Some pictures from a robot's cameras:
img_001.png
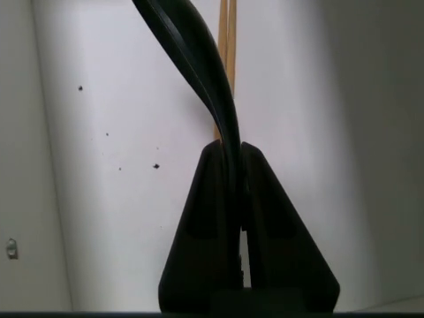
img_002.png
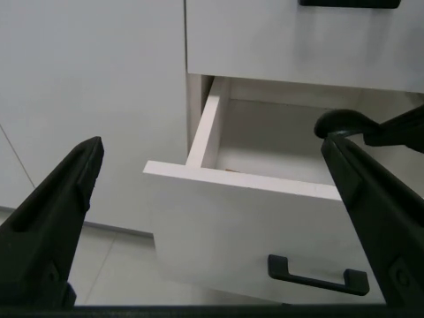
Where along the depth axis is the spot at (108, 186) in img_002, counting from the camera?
602 mm
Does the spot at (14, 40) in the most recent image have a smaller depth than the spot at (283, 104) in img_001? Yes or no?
no
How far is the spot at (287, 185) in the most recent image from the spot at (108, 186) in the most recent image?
444 mm
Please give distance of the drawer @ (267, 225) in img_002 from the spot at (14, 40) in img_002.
457 mm
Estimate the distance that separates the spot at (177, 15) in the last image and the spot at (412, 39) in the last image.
285 mm
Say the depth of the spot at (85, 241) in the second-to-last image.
206 mm
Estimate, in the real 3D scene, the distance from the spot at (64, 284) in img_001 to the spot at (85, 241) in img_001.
31 mm
